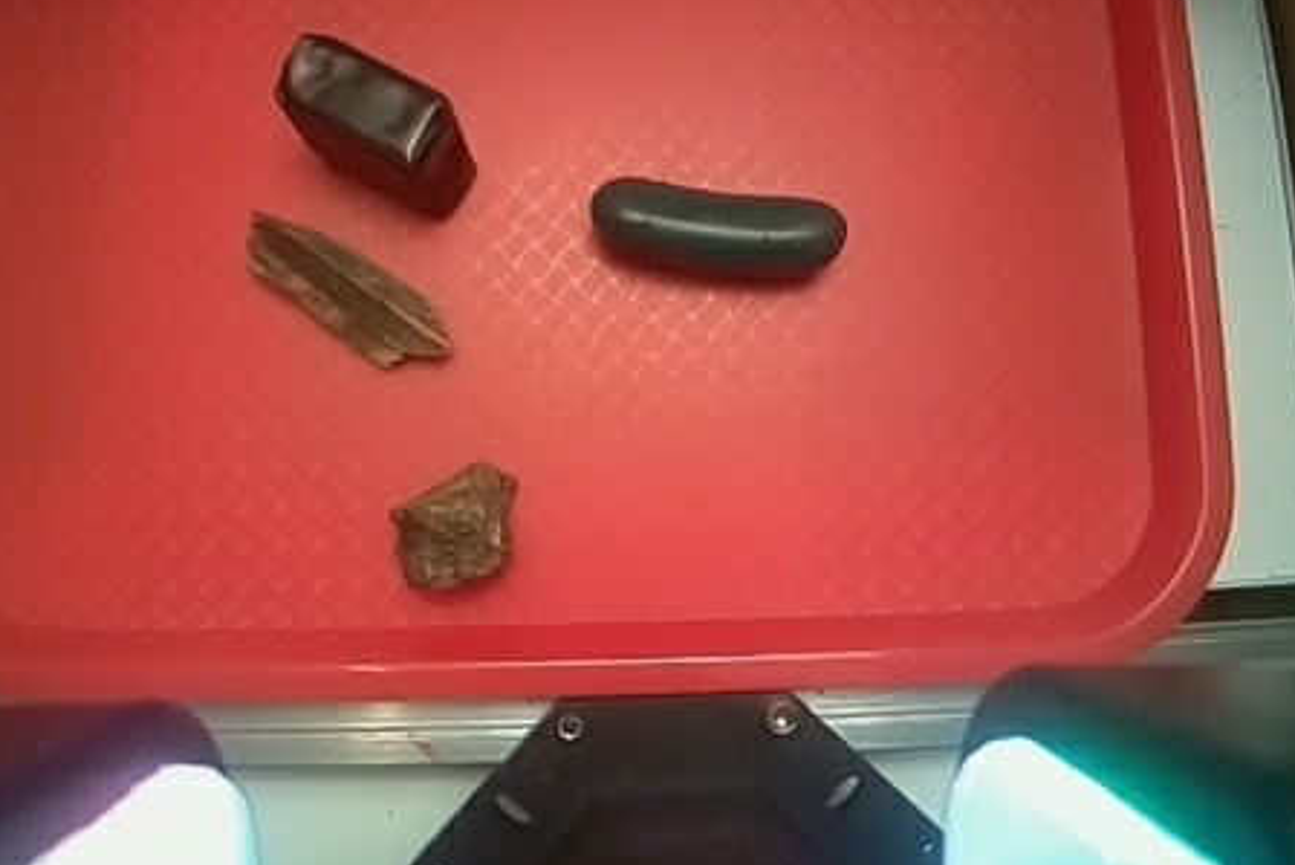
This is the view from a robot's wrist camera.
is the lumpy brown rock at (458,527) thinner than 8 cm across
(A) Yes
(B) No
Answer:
(A) Yes
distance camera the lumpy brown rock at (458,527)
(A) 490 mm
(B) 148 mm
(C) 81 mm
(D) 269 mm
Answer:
(D) 269 mm
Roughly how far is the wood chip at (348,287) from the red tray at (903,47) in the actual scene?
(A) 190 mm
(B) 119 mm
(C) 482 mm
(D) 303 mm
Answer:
(A) 190 mm
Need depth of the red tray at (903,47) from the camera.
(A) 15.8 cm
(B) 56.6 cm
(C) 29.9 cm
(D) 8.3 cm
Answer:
(C) 29.9 cm
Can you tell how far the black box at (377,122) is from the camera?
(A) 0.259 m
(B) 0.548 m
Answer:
(A) 0.259 m
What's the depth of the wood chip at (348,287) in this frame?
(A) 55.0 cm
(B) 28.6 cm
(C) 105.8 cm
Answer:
(B) 28.6 cm
